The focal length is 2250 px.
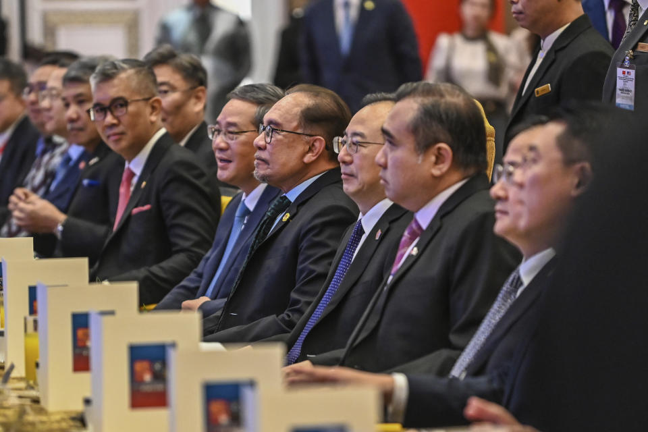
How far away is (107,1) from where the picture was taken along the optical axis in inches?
877

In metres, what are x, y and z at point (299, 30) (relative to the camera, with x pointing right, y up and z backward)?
(-0.19, 1.46, -17.69)

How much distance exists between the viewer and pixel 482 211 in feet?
18.1

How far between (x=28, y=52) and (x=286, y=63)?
11.5 feet

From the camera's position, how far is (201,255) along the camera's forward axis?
9266mm

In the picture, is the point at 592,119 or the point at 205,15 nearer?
the point at 592,119

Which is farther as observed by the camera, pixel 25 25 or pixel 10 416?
pixel 25 25

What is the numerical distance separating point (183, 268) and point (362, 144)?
8.39ft

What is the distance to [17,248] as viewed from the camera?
6.88 metres

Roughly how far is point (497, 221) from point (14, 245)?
2.28m

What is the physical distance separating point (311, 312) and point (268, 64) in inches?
600

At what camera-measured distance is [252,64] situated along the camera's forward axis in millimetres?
20562

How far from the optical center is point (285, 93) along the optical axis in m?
8.38

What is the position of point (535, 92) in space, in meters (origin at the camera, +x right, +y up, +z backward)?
(0.79, 0.46, -8.41)

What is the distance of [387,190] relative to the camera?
589 cm

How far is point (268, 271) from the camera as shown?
7355 millimetres

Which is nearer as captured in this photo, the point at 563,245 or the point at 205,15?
the point at 563,245

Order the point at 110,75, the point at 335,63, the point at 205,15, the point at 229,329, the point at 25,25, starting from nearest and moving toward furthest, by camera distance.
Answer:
the point at 229,329 < the point at 110,75 < the point at 335,63 < the point at 205,15 < the point at 25,25

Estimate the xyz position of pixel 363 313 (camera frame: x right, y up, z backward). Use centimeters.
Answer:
(11, -27, -617)

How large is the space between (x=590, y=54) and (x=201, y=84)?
364 cm

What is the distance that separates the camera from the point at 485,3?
54.8 ft

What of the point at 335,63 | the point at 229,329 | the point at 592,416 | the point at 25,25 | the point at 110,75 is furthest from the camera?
the point at 25,25

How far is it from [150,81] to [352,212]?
3361 mm
